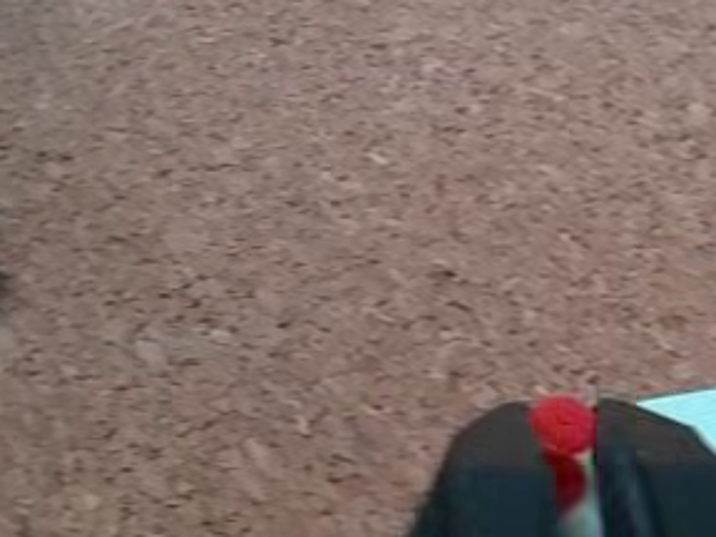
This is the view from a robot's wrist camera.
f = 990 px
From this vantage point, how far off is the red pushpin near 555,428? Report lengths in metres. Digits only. 0.092
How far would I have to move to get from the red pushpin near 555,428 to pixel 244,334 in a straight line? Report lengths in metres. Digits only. 0.043
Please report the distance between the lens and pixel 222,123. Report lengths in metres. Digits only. 0.145
